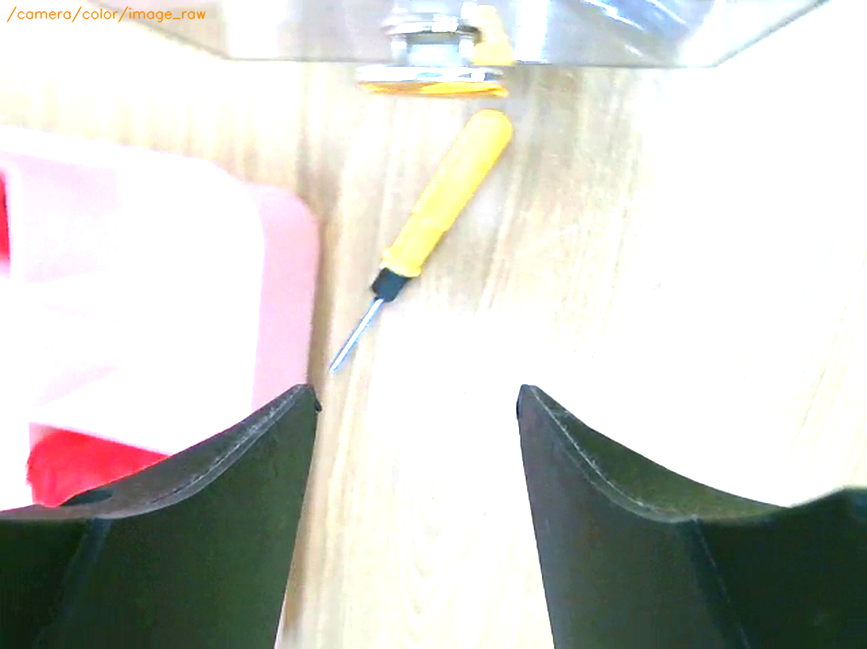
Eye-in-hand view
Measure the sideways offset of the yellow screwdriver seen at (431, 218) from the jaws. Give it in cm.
0.4 right
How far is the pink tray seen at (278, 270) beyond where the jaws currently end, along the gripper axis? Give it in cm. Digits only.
7.7
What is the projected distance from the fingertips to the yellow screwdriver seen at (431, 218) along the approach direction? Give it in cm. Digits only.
11.1
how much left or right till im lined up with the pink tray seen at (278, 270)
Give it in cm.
5.9 left
